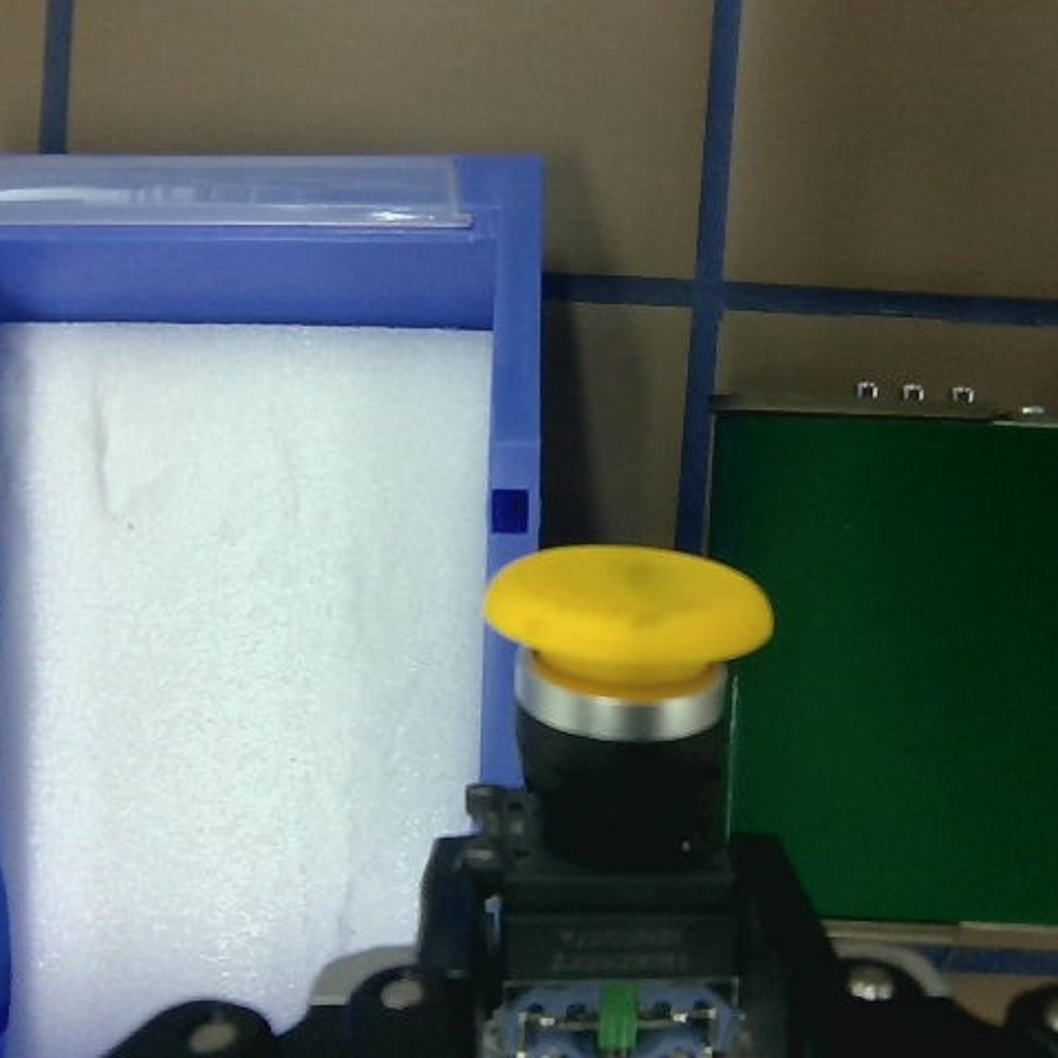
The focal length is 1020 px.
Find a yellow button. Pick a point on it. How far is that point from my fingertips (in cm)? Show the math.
Where the fingertips would meet: pixel (603, 899), depth: about 16.0 cm
Yellow button: pixel (613, 618), depth: about 14.0 cm
Forward = object depth - fingertip depth = 14.0 - 16.0 = -2.0 cm
Right of the fingertips: about 0.0 cm
Down from the fingertips: about -4.6 cm
Total distance = sqrt(forward^2 + right^2 + down^2) = sqrt((-2.0)^2 + 0.0^2 + (-4.6)^2) = 5.0 cm
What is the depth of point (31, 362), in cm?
33.9
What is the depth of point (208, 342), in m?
0.338
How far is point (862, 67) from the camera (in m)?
0.359
